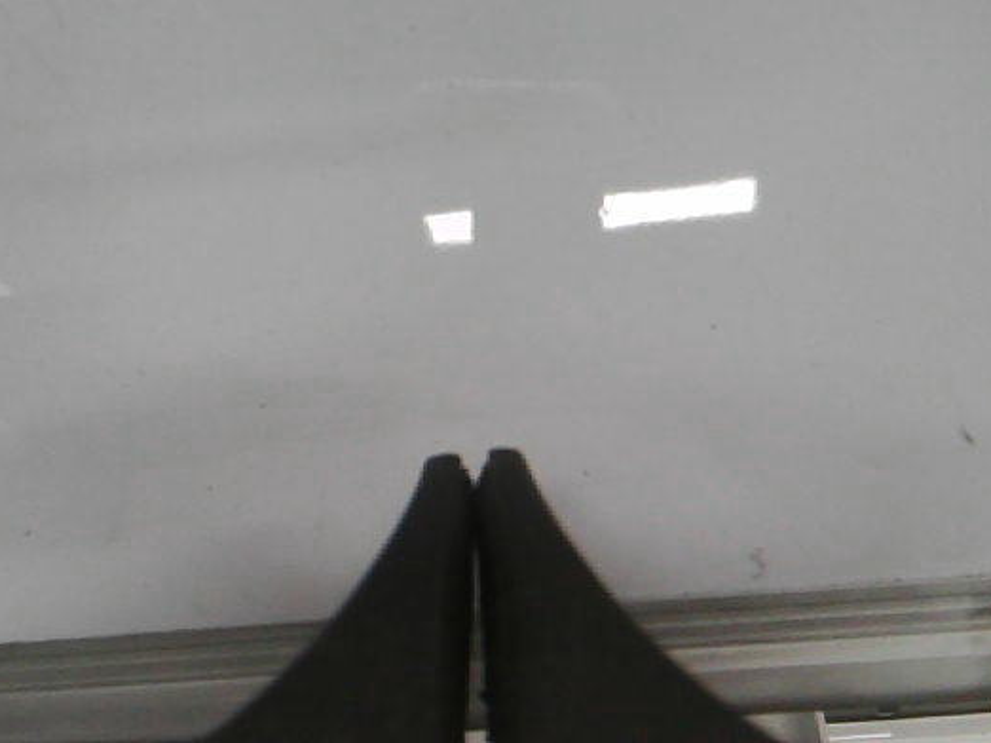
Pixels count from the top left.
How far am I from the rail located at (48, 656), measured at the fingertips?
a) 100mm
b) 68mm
a
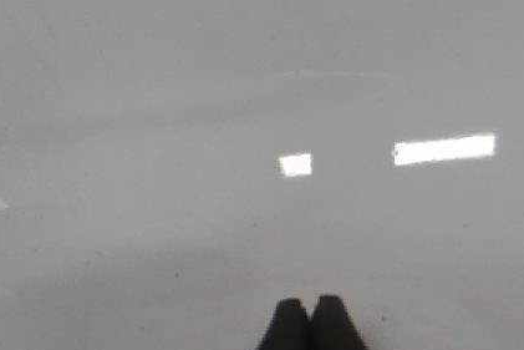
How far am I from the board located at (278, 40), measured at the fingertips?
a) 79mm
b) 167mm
a
